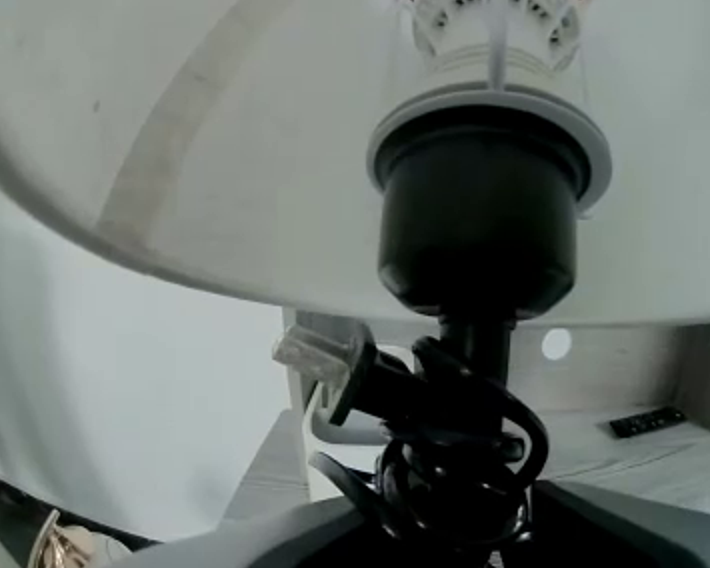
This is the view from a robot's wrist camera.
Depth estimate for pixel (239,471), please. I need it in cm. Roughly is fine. 43
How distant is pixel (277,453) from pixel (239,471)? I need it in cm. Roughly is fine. 19
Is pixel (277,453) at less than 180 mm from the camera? No.
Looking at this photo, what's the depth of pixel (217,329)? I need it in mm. 406
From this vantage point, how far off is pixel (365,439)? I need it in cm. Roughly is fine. 24
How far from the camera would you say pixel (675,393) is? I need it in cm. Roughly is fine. 31
